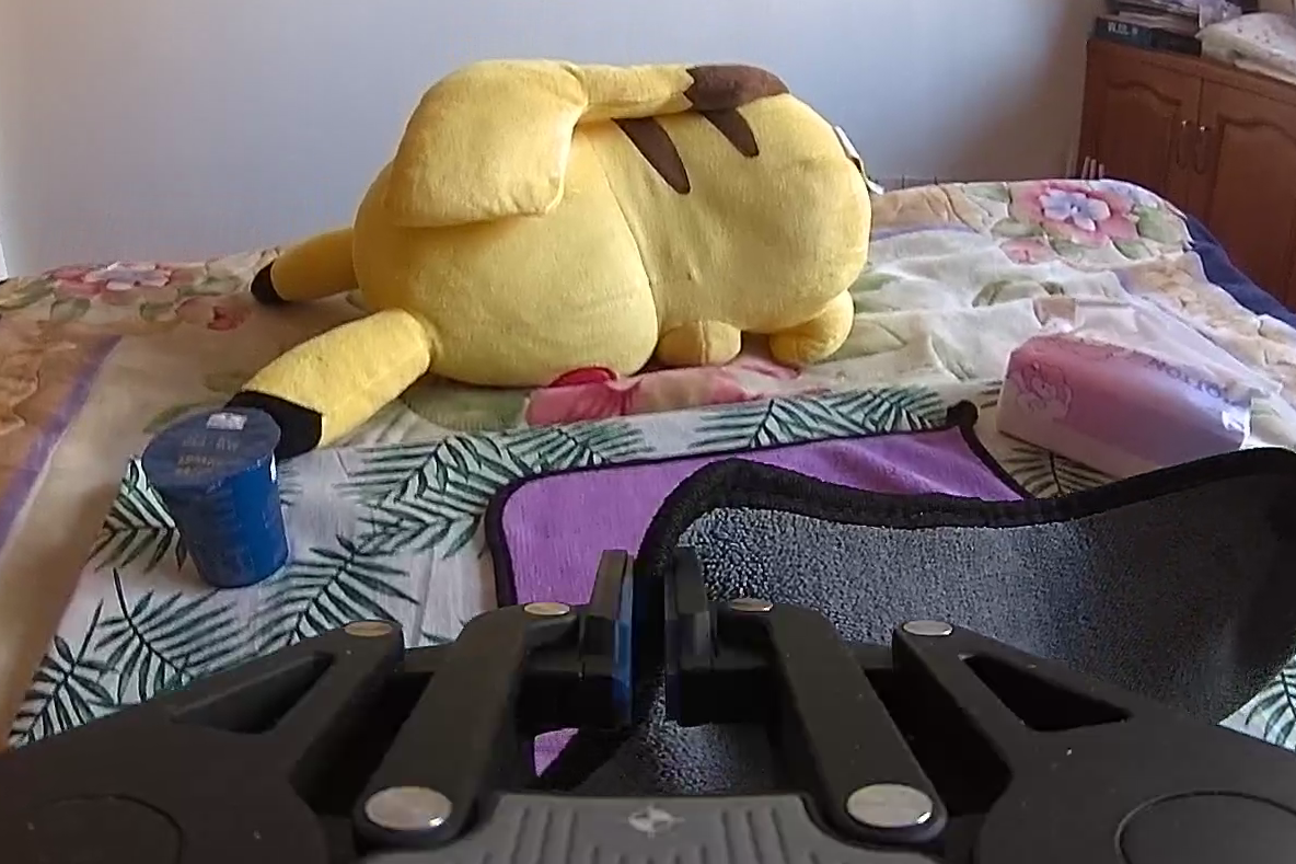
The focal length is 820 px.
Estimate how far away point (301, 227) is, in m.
1.454
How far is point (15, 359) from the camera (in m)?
0.493
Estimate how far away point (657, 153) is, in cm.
55.2
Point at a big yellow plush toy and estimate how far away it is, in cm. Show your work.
Position in the image: (558, 216)
Endpoints: (509, 61), (564, 373)
Size in the image = sqrt((564 - 509)^2 + (373 - 61)^2) = 317 px
Real size: about 21.4 cm
Distance = focal length * real size / size in the image = 820 * 21.4 / 317 = 55.4 cm
